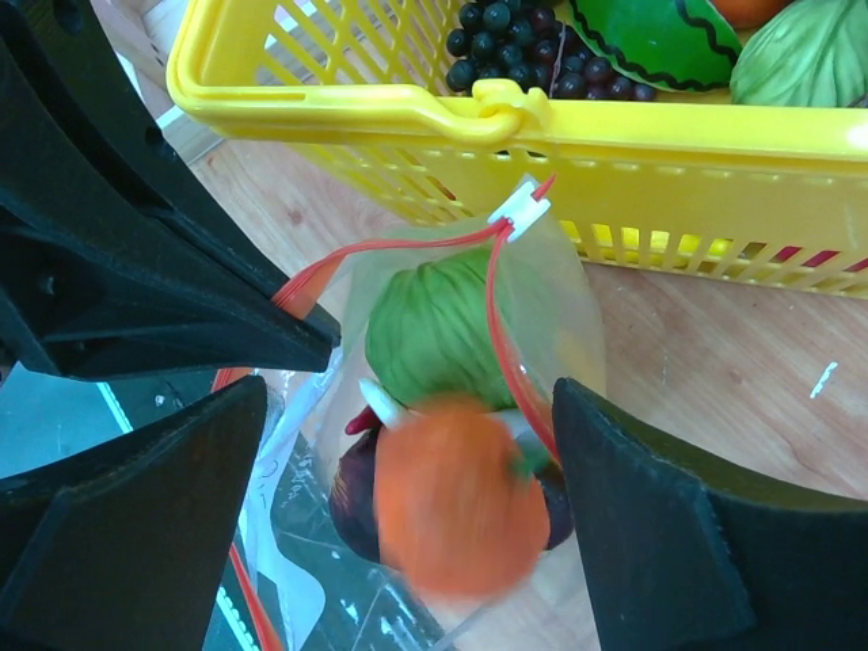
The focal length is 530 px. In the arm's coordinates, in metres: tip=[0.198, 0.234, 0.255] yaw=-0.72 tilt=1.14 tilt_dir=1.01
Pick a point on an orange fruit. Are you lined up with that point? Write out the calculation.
Orange fruit: pixel (453, 502)
Going straight down, the gripper lands at: (468, 411)
Offset right in the image ≈ -0.002 m
Offset up in the image ≈ -0.034 m
Image right, in the arm's axes = (cos(yaw), sin(yaw)) = (cos(-0.72), sin(-0.72)) = (0.752, -0.659)
Image up, in the arm's axes = (-sin(yaw), cos(yaw)) = (0.659, 0.752)
Move = offset right * image right + offset up * image up = -0.002 * (0.752, -0.659) + (-0.034) * (0.659, 0.752) = (-0.024, -0.024) m
New position = tip + move = (0.198, 0.234) + (-0.024, -0.024) = (0.174, 0.210) m
Length of the move = sqrt((-0.024)^2 + (-0.024)^2) = 0.034 m
Lined up (within 0.02 m)? 0.034 >= 0.02, so no
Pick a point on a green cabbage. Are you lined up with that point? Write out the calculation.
Green cabbage: pixel (427, 332)
Going straight down, the gripper lands at: (468, 411)
Offset right in the image ≈ -0.019 m
Offset up in the image ≈ 0.035 m
Image right, in the arm's axes = (cos(yaw), sin(yaw)) = (cos(-0.72), sin(-0.72)) = (0.752, -0.659)
Image up, in the arm's axes = (-sin(yaw), cos(yaw)) = (0.659, 0.752)
Move = offset right * image right + offset up * image up = -0.019 * (0.752, -0.659) + 0.035 * (0.659, 0.752) = (0.009, 0.039) m
New position = tip + move = (0.198, 0.234) + (0.009, 0.039) = (0.207, 0.273) m
Length of the move = sqrt(0.009^2 + 0.039^2) = 0.040 m
Lined up (within 0.02 m)? 0.040 >= 0.02, so no
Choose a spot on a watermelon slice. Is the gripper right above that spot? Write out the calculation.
Watermelon slice: pixel (651, 34)
Going straight down, the gripper lands at: (468, 411)
Offset right in the image ≈ 0.100 m
Offset up in the image ≈ 0.251 m
Image right, in the arm's axes = (cos(yaw), sin(yaw)) = (cos(-0.72), sin(-0.72)) = (0.752, -0.659)
Image up, in the arm's axes = (-sin(yaw), cos(yaw)) = (0.659, 0.752)
Move = offset right * image right + offset up * image up = 0.100 * (0.752, -0.659) + 0.251 * (0.659, 0.752) = (0.241, 0.123) m
New position = tip + move = (0.198, 0.234) + (0.241, 0.123) = (0.439, 0.357) m
Length of the move = sqrt(0.241^2 + 0.123^2) = 0.271 m
Lined up (within 0.02 m)? 0.271 >= 0.02, so no
